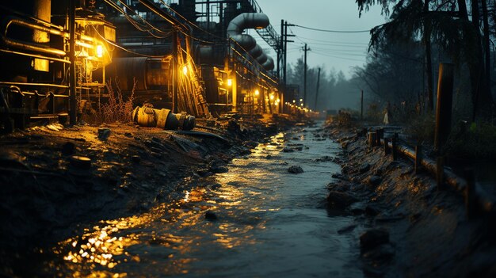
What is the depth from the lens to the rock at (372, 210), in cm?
599.6
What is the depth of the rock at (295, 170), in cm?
1002.3
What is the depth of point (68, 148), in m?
6.789
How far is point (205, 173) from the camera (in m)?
9.383
